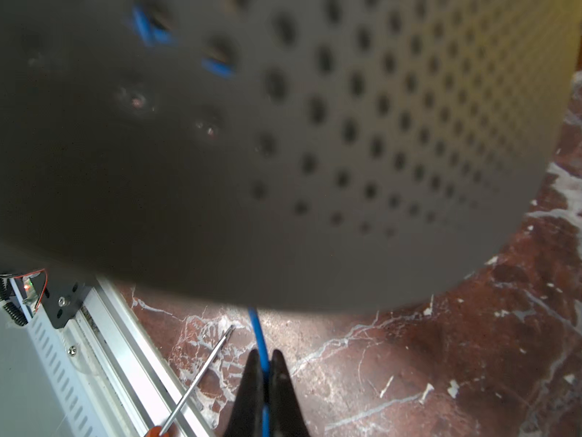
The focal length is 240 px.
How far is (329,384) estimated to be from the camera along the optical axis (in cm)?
17.2

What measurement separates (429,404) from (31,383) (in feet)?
1.320

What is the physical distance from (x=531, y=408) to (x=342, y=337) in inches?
3.85

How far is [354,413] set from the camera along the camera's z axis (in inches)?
6.54

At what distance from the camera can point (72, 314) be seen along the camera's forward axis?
0.803ft

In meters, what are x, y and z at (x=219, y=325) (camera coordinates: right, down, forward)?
(-0.061, 0.084, 0.200)

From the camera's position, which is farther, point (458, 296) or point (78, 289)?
point (78, 289)

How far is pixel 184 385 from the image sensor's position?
7.91 inches

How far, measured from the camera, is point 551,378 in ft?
0.480

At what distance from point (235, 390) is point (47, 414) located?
9.38 inches

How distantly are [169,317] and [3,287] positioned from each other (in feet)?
0.933

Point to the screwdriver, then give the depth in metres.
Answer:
(201,372), 0.194 metres

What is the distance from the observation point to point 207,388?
195mm

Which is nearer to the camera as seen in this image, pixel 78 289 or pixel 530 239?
pixel 530 239

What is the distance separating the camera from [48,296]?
25.1 centimetres

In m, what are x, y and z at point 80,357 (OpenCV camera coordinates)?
(-0.222, 0.137, 0.233)

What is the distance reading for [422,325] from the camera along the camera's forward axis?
164 mm

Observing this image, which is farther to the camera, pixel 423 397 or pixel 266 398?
pixel 423 397
